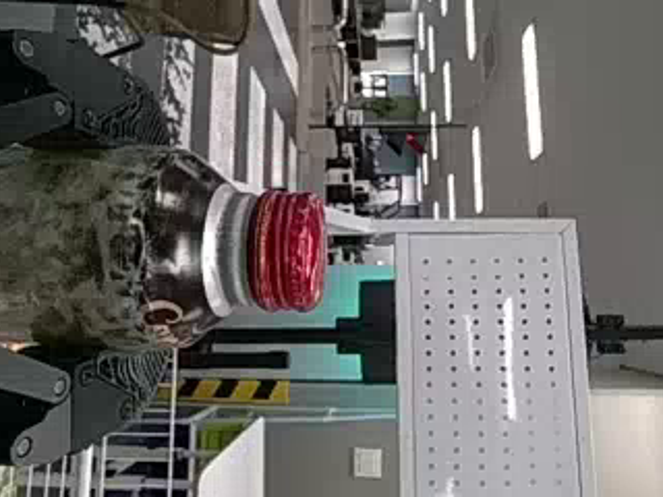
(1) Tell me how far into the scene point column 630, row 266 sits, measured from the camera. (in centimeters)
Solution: About 266 cm
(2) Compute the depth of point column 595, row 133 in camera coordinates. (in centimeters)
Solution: About 314 cm
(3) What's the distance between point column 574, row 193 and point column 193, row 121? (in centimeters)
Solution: About 287 cm
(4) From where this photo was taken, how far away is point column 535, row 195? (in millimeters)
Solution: About 4173 mm
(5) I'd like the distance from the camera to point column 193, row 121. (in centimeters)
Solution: About 312 cm
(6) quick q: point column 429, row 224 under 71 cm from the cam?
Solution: Yes
